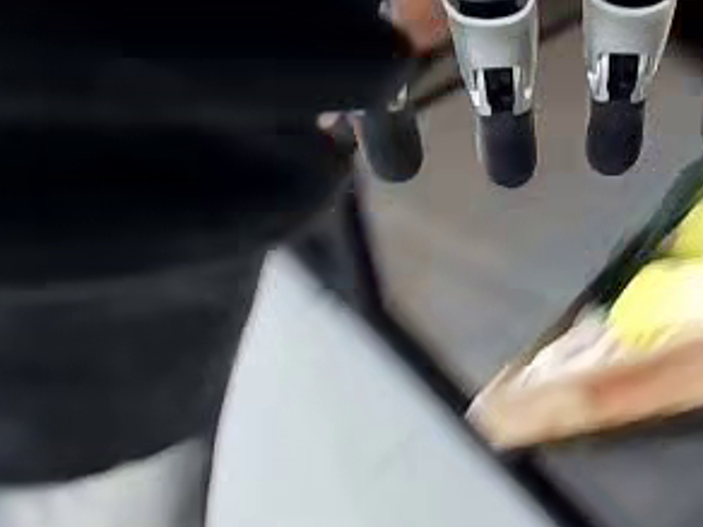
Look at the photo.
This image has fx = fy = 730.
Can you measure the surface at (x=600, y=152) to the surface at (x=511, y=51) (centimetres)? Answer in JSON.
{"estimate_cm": 4.6}

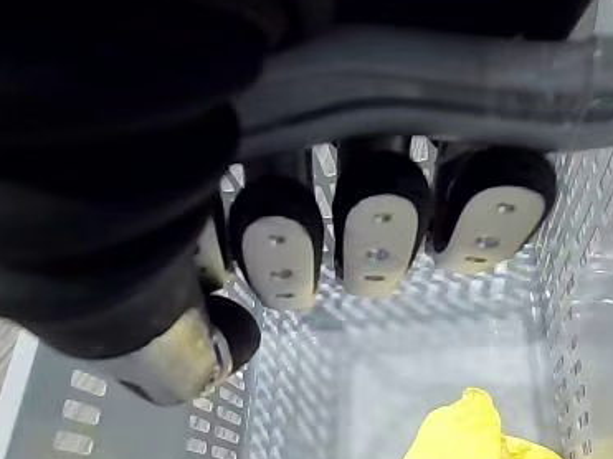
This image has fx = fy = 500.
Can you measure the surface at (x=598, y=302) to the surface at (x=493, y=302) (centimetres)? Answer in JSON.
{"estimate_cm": 13.5}

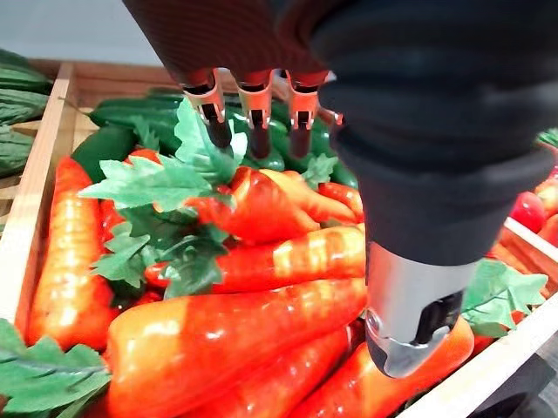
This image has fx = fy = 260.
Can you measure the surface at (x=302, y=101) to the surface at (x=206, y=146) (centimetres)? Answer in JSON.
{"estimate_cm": 6.8}

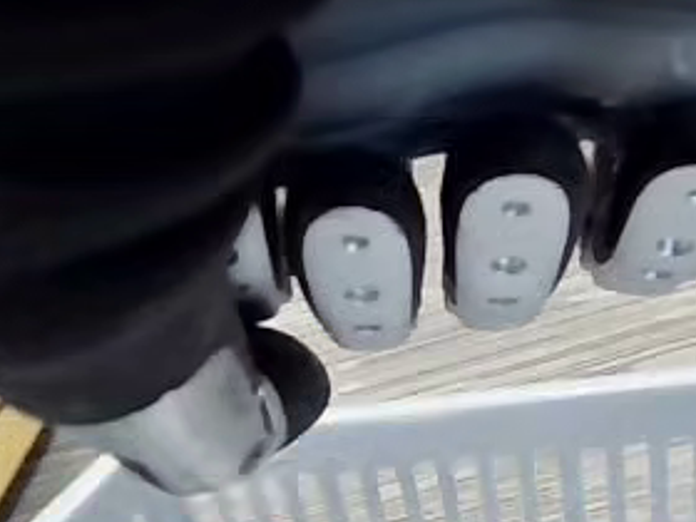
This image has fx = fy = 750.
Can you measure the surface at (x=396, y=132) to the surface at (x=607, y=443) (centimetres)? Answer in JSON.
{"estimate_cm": 21.6}

